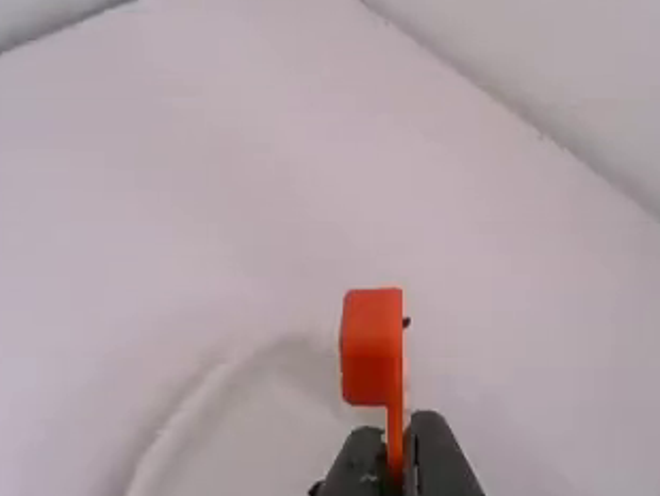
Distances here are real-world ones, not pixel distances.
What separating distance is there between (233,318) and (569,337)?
0.309 metres

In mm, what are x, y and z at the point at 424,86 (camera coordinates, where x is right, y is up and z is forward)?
(103, 175, 883)

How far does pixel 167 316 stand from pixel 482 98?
542 millimetres

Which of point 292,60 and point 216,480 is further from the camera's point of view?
point 292,60

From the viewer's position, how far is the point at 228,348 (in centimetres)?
51.6

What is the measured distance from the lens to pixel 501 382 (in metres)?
0.616

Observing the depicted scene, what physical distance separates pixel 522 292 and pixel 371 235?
0.482 feet

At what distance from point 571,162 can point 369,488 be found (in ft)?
2.966

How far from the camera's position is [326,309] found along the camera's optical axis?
0.580 m

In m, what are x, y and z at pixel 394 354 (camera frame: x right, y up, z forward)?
(0.007, -0.011, 0.092)

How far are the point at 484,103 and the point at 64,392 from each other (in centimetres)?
61.8

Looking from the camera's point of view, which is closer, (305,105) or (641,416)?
(641,416)

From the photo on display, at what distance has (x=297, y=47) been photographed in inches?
31.74

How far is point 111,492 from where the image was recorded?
1.389 feet

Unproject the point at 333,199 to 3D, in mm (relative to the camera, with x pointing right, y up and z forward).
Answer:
(3, 40, 669)

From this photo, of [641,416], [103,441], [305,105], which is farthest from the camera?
[305,105]

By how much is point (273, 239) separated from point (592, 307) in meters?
0.315

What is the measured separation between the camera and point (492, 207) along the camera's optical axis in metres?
0.778

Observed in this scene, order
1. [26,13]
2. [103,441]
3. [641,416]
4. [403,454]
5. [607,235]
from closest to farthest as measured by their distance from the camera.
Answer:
[403,454], [103,441], [26,13], [641,416], [607,235]

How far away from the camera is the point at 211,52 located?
0.730m

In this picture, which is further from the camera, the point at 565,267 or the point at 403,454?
the point at 565,267

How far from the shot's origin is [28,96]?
0.582m

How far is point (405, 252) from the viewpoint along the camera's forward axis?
0.668m
